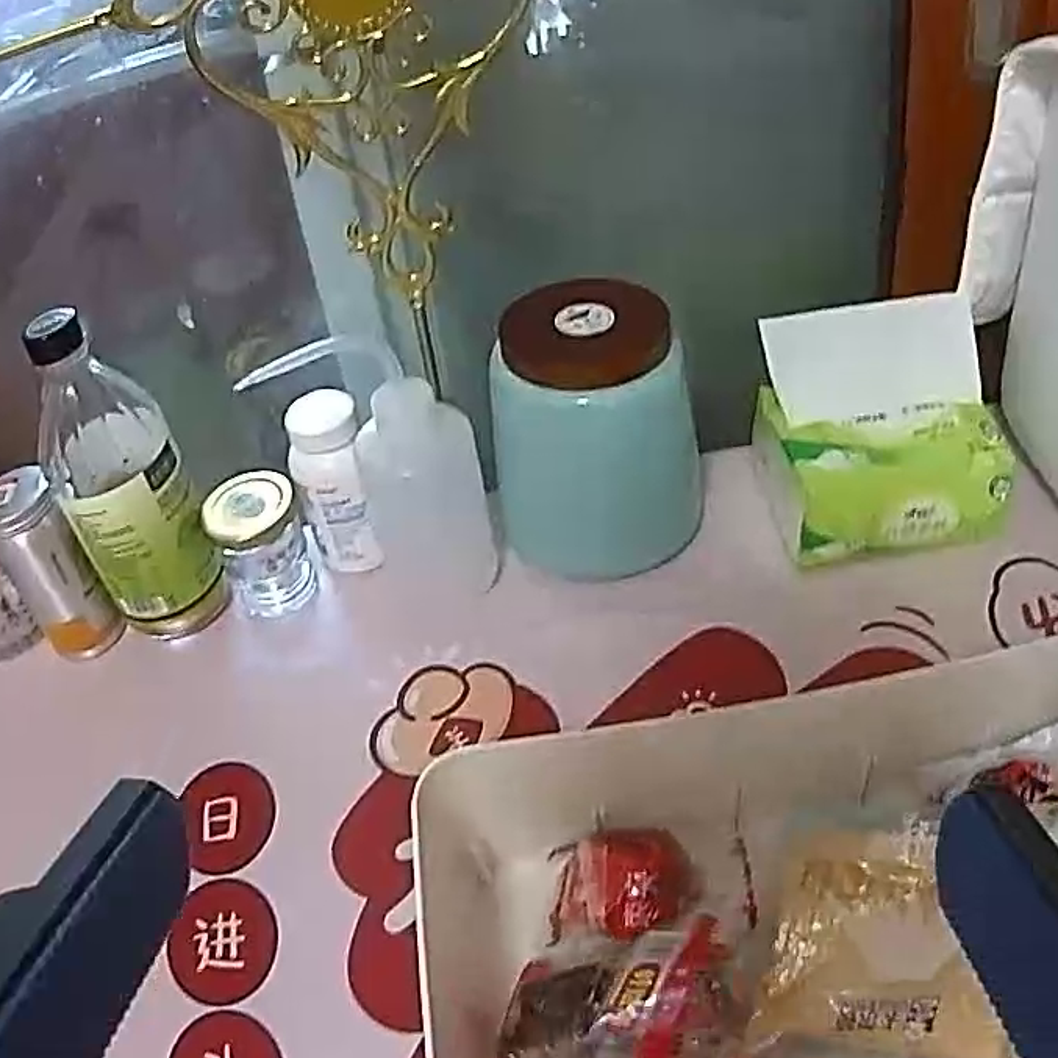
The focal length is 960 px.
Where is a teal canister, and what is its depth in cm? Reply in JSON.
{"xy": [588, 375], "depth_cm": 44.9}
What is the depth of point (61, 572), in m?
0.482
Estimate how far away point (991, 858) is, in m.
0.095
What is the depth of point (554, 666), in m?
0.488
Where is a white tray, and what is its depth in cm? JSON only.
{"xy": [493, 811], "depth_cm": 37.5}
